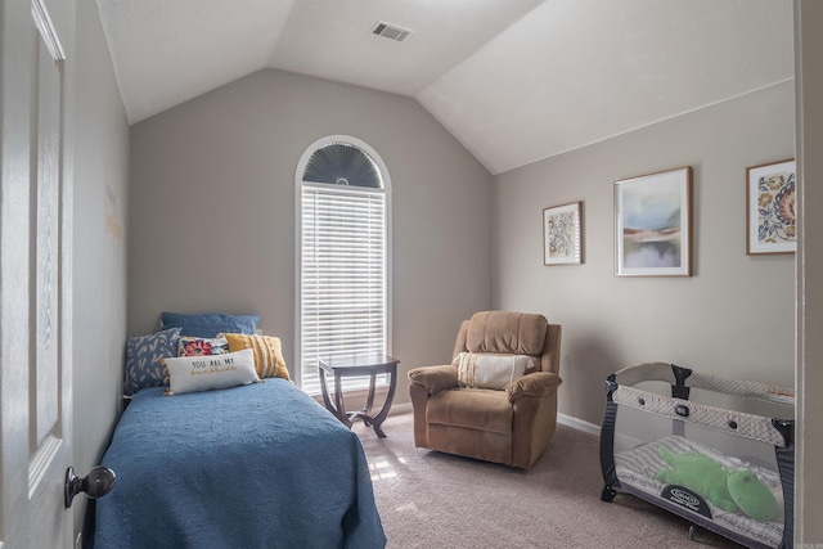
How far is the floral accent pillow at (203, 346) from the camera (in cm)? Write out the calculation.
Opposite edges: (178, 346), (228, 346)
Actual size: about 34.8 cm
Apparent size = 228 - 178 = 50 px
Focal length: about 470 px
Depth = focal length * actual size / apparent size = 470 * 34.8 / 50 = 327.1 cm
